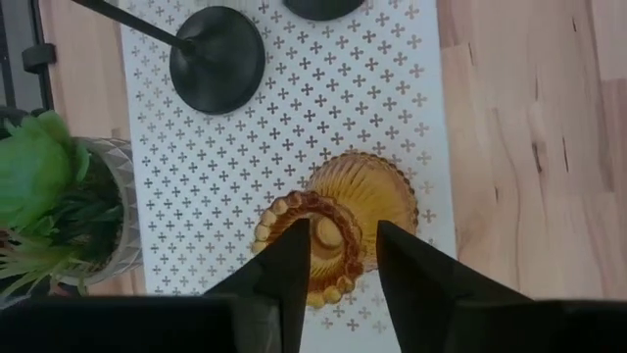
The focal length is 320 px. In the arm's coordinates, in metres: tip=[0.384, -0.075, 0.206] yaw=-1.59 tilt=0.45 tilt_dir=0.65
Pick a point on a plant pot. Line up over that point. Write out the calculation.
Plant pot: at (112, 148)
Where the gripper would land: (352, 225)
Offset right in the image ≈ -0.225 m
Offset up in the image ≈ 0.043 m
Image right, in the arm's axes = (cos(yaw), sin(yaw)) = (cos(-1.59), sin(-1.59)) = (-0.019, -1.000)
Image up, in the arm's axes = (-sin(yaw), cos(yaw)) = (1.000, -0.019)
Move = offset right × image right + offset up × image up = -0.225 × (-0.019, -1.000) + 0.043 × (1.000, -0.019) = (0.047, 0.224) m
Target = tip + move = (0.384, -0.075) + (0.047, 0.224) = (0.431, 0.149) m
Distance to move = √(0.047² + 0.224²) = 0.229 m
Lined up before the move (within 0.02 m)? 0.229 ≥ 0.02, so no
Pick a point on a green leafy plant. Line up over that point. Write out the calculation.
Green leafy plant: at (62, 211)
Where the gripper would land: (352, 225)
Offset right in the image ≈ -0.228 m
Offset up in the image ≈ -0.007 m (measured parallel to the ground, though from here the point appears above the landing spot)
Image right, in the arm's axes = (cos(yaw), sin(yaw)) = (cos(-1.59), sin(-1.59)) = (-0.019, -1.000)
Image up, in the arm's axes = (-sin(yaw), cos(yaw)) = (1.000, -0.019)
Move = offset right × image right + offset up × image up = -0.228 × (-0.019, -1.000) + (-0.007) × (1.000, -0.019) = (-0.003, 0.228) m
Target = tip + move = (0.384, -0.075) + (-0.003, 0.228) = (0.381, 0.153) m
Distance to move = √((-0.003)² + 0.228²) = 0.228 m
Lined up before the move (within 0.02 m)? 0.228 ≥ 0.02, so no
